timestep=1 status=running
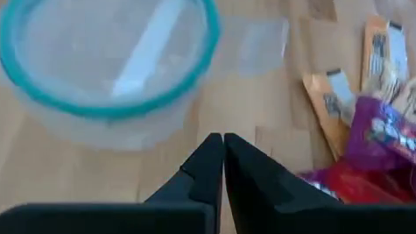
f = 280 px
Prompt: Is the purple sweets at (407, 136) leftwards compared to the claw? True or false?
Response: false

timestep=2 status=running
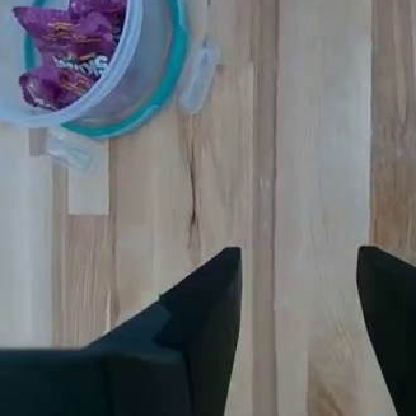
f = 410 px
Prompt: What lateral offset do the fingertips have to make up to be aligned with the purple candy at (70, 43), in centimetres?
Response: left: 15.9 centimeters

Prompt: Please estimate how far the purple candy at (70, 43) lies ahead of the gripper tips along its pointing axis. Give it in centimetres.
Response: 23.1 centimeters

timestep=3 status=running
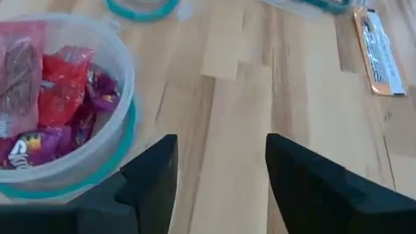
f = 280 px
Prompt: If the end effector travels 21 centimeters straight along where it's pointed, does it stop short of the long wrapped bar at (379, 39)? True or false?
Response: true

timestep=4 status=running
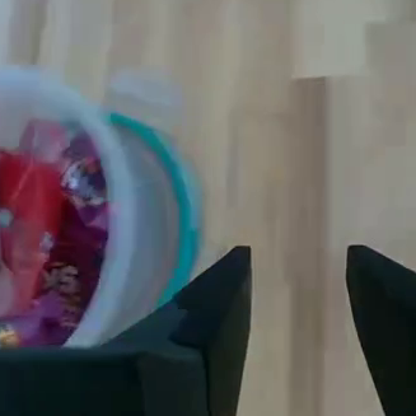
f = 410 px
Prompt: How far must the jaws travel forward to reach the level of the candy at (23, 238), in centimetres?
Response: 8.2 centimeters

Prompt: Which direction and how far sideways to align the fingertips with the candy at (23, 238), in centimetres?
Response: left: 12.8 centimeters

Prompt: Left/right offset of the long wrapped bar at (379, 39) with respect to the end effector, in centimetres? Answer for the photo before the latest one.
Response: right: 24.8 centimeters

